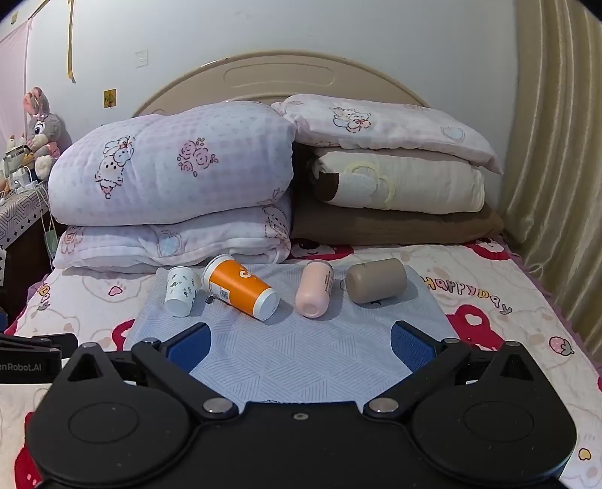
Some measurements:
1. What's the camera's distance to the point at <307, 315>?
49 cm.
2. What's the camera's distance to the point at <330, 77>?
86 cm.
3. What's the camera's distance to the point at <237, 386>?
38 cm.
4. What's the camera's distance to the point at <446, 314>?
54 cm.
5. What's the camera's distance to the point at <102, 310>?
50 cm.
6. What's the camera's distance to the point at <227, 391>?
37 cm.
